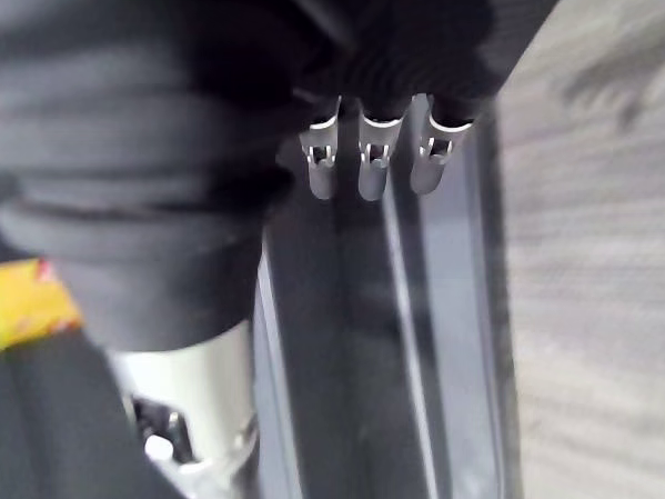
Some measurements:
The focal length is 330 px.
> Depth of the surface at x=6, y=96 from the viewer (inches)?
1.8 inches
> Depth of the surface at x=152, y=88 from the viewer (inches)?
1.8 inches
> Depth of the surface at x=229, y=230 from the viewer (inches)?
3.1 inches
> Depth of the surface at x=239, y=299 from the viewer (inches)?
4.0 inches
